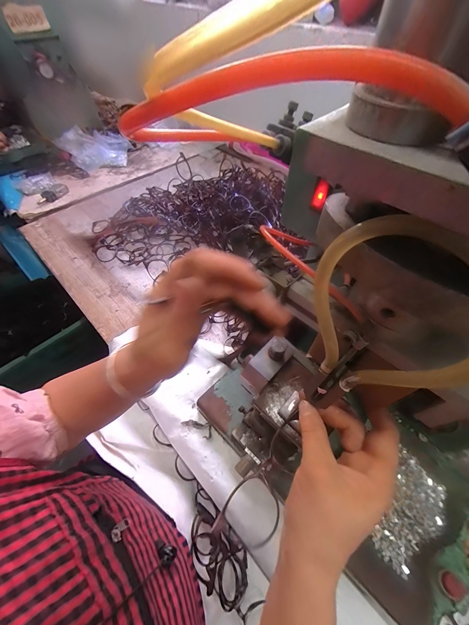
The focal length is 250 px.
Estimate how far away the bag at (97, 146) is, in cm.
83.0
